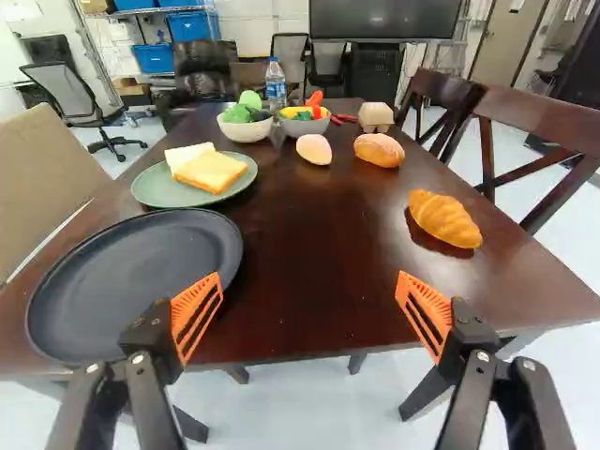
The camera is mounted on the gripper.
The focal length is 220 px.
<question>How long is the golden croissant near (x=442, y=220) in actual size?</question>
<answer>roughly 13.9cm</answer>
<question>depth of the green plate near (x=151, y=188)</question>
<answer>roughly 43.6cm</answer>
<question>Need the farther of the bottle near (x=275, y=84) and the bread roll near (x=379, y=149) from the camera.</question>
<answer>the bottle</answer>
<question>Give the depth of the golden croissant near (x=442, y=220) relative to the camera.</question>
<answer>roughly 34.0cm</answer>
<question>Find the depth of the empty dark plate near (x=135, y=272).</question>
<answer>roughly 29.3cm</answer>
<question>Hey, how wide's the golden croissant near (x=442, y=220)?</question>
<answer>roughly 6.6cm</answer>
